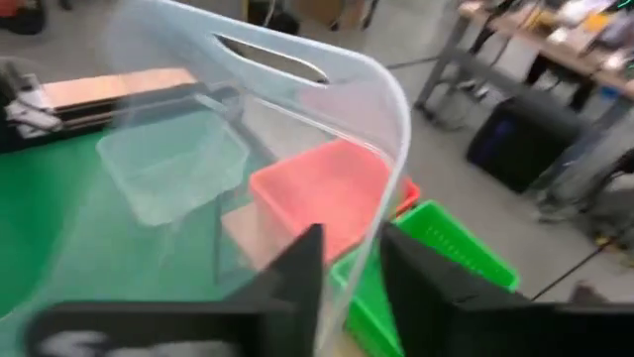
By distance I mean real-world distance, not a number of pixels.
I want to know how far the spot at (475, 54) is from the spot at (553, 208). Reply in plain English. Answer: It comes to 1.27m.
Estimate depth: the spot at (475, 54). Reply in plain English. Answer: Close to 2.49m.
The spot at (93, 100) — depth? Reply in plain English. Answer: Around 0.57m.
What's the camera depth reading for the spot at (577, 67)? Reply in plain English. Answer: That's 1.87m.
